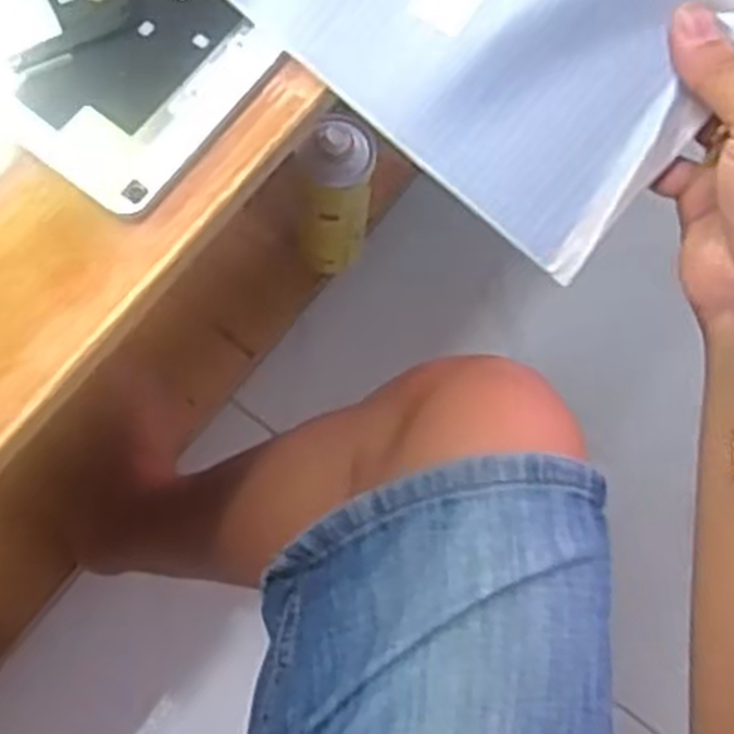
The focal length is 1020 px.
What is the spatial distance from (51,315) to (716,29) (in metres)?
0.267

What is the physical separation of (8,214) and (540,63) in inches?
8.22

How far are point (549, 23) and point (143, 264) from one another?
176mm

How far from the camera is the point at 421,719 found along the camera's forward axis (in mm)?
483

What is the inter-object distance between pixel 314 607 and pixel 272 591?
43 millimetres

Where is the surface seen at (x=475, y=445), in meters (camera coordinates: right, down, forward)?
(0.054, 0.037, 0.532)

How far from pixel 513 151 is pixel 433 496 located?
19.0 cm

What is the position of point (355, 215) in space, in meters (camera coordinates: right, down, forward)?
(-0.011, -0.130, 0.853)

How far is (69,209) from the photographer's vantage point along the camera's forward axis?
1.220 ft

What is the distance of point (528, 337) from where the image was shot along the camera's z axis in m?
1.067

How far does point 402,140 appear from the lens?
0.387 meters

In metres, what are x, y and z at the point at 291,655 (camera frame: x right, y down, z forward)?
(-0.040, 0.146, 0.544)

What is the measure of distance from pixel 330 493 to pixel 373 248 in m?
0.539

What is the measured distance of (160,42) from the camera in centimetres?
39.1

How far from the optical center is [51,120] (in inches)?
14.92

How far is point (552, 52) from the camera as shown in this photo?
0.377 metres

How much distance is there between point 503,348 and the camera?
110.6 cm

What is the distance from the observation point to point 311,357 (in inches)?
43.74
